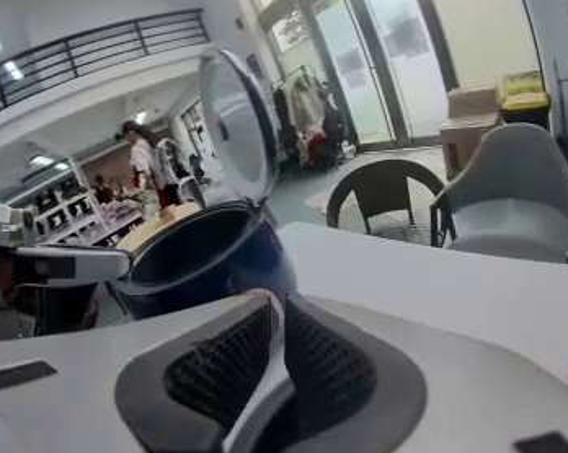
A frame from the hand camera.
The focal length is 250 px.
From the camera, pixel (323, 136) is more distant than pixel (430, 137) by 94 centimetres.
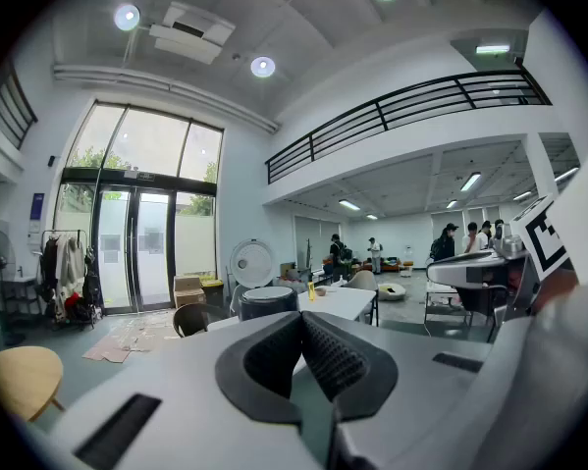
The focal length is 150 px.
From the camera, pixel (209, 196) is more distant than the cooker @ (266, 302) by 362 centimetres.
